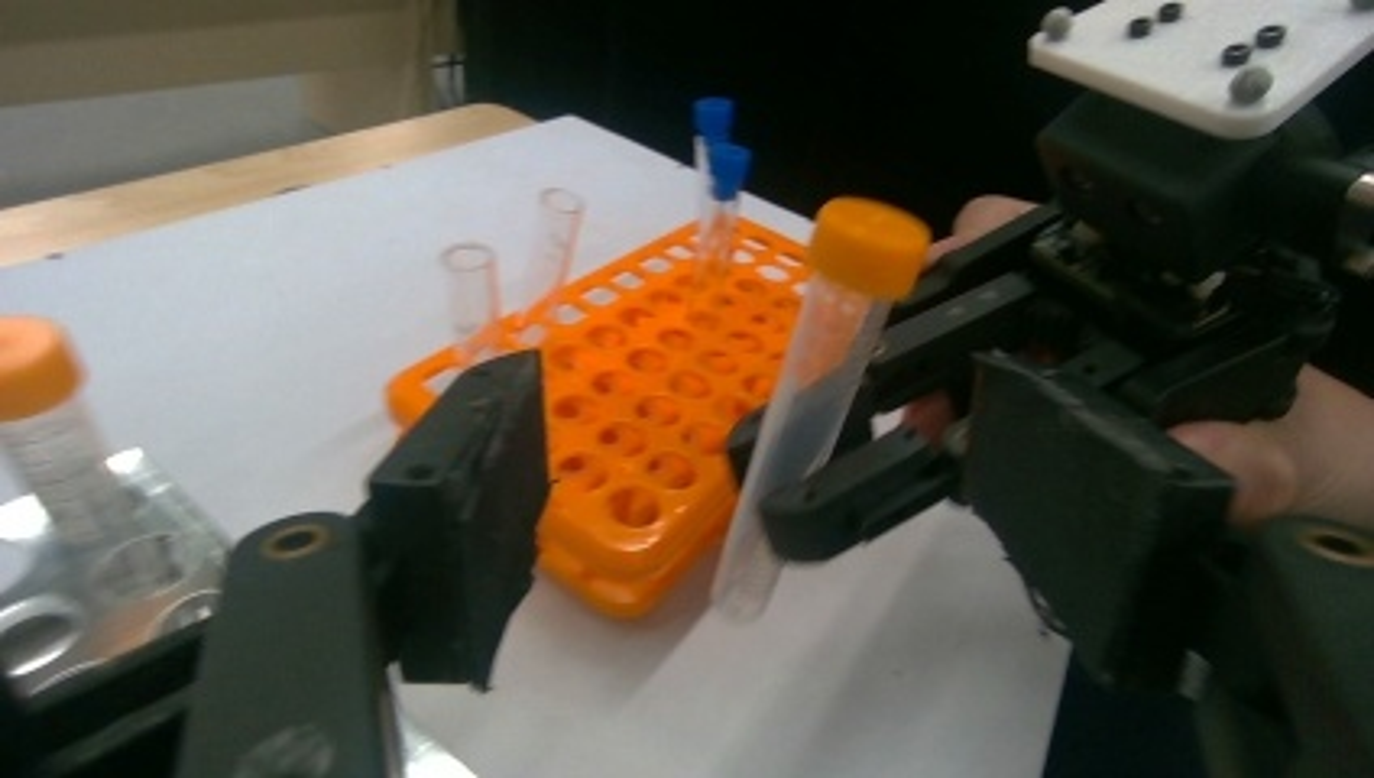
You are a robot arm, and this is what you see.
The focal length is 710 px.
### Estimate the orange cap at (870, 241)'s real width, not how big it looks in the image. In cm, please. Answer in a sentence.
The real width of the orange cap at (870, 241) is roughly 2.0 cm.

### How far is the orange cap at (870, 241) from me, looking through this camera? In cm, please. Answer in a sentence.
The distance between the camera and the orange cap at (870, 241) comes out to 12.4 cm.

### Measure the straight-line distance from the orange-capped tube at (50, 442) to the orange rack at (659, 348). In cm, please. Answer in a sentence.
distance from the orange-capped tube at (50, 442) to the orange rack at (659, 348) is roughly 20.2 cm

